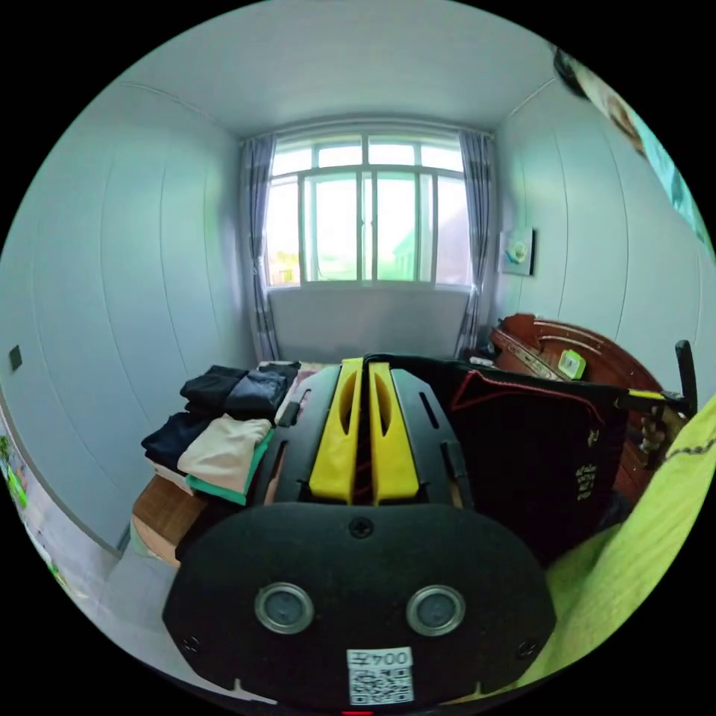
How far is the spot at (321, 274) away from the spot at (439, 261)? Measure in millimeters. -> about 1755 millimeters
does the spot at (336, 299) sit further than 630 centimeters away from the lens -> no
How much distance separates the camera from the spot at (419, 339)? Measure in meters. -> about 3.147 meters
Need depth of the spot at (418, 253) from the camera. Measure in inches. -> about 106.8 inches
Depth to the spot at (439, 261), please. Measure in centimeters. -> about 273.4 centimeters
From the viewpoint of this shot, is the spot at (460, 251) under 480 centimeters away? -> yes
